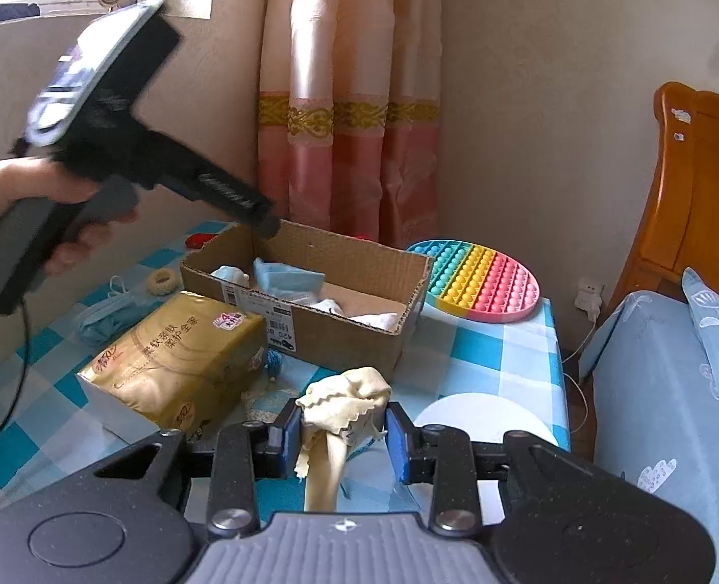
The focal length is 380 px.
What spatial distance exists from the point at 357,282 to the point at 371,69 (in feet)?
1.325

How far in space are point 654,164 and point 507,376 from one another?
0.990 meters

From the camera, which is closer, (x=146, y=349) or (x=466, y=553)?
(x=466, y=553)

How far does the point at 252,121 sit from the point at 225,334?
1.780 feet

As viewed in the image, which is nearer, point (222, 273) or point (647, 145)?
point (222, 273)

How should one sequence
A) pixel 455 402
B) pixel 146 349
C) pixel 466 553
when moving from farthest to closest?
pixel 146 349 → pixel 455 402 → pixel 466 553

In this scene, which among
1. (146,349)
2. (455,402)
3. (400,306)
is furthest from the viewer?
(400,306)

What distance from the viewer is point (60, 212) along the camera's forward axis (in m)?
0.150

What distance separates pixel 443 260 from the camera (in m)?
0.535

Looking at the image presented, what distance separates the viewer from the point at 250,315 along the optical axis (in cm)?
30.0

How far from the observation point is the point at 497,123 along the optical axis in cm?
98.0

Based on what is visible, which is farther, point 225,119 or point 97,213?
point 225,119

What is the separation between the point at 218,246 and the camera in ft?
1.319

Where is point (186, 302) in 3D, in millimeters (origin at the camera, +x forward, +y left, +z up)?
(307, 151, -7)

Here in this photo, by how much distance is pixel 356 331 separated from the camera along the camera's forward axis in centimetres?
30.3

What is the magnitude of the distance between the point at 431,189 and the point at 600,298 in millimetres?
662

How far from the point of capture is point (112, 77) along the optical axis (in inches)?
5.08

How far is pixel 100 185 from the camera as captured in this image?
0.514 feet

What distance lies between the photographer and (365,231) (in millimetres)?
756

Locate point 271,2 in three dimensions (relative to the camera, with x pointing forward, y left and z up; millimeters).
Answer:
(540, 156, 545)

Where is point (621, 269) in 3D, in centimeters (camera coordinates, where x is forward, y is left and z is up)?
(101.9, -85.0, 9.2)

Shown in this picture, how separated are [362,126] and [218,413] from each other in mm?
549

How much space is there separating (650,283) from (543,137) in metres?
0.512
